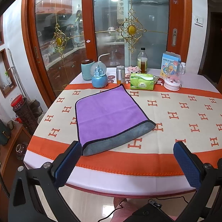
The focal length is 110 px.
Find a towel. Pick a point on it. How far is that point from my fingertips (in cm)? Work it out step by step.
Where the fingertips would meet: at (126, 139), depth: about 13.1 cm
Towel: at (109, 114), depth: about 47.5 cm
Forward = object depth - fingertip depth = 47.5 - 13.1 = 34.4 cm
Right of the fingertips: about -7.3 cm
Down from the fingertips: about -1.7 cm
Straight-line distance = sqrt(forward^2 + right^2 + down^2) = sqrt(34.4^2 + (-7.3)^2 + (-1.7)^2) = 35.2 cm
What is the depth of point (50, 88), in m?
1.15
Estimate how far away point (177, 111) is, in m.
0.50
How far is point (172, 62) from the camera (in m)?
0.61
